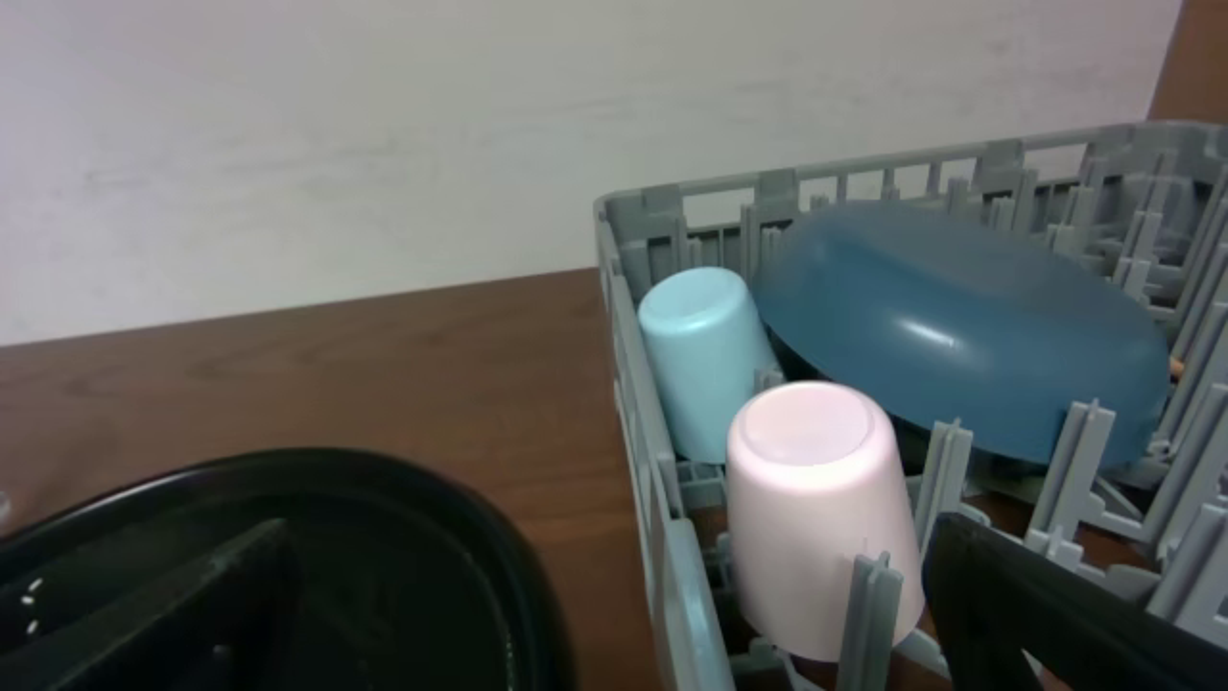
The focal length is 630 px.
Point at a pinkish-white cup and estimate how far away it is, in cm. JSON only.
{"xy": [820, 511], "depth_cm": 19.9}
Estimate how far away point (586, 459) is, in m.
0.379
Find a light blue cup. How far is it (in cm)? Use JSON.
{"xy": [705, 342], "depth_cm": 29.7}
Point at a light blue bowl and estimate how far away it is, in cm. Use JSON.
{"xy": [927, 308], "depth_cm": 26.2}
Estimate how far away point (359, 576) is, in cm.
31.6
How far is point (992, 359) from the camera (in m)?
0.247
